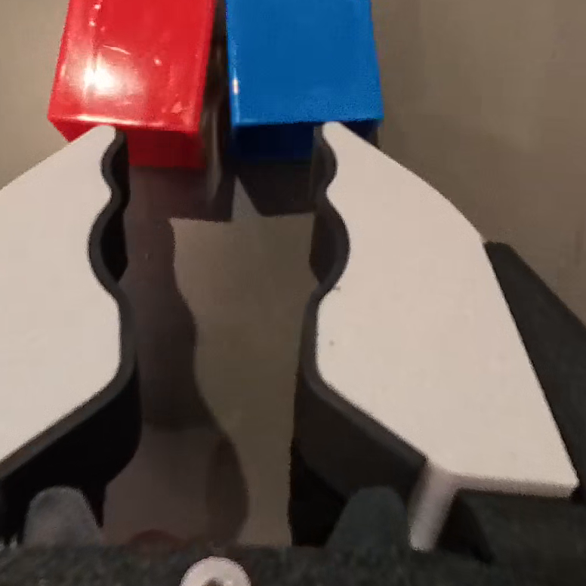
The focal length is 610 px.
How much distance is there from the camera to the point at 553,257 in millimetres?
157

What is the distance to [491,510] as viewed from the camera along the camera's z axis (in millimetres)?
67

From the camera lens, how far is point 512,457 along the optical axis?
0.234 feet

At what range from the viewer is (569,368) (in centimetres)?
8.0

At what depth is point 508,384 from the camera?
78mm
